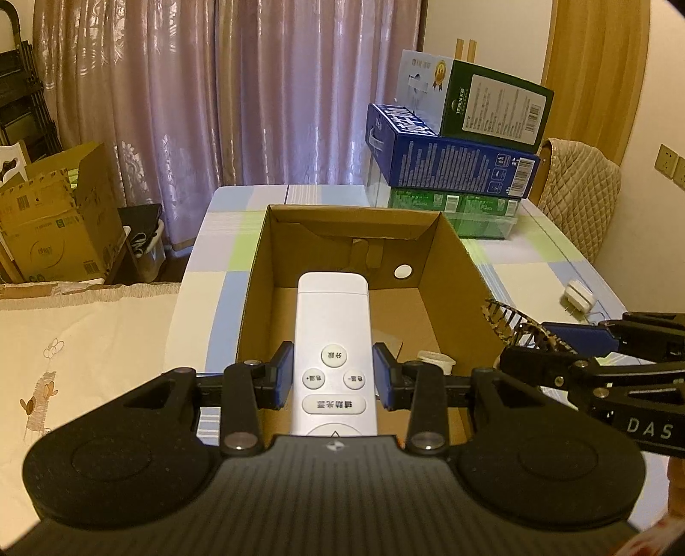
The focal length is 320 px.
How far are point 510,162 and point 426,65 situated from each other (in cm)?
22.0

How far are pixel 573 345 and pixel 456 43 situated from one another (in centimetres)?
116.4

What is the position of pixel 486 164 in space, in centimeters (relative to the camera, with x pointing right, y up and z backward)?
(25.0, 17.7, -46.7)

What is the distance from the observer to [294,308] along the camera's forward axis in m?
0.41

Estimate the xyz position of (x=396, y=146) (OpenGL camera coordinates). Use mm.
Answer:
(90, 184, -442)

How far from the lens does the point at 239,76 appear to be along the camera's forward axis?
1.12 metres

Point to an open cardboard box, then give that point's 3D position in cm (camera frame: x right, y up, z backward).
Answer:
(453,253), at (13.2, 2.0, -34.2)

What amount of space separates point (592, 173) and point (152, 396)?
1055mm

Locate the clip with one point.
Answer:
[513,324]

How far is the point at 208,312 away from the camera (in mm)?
394

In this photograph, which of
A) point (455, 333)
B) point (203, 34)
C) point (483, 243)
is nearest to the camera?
point (455, 333)

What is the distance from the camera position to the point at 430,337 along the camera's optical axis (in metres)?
0.39

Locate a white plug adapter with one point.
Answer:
(578, 294)

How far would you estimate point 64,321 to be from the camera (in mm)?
648

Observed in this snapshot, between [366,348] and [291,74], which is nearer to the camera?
[366,348]

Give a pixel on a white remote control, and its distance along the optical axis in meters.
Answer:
[332, 324], 0.157 meters

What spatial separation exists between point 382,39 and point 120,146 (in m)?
1.33

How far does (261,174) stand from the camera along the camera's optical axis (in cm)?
147.3

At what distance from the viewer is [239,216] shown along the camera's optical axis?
1.871 feet

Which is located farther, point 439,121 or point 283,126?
point 283,126

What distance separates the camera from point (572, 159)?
65.3cm
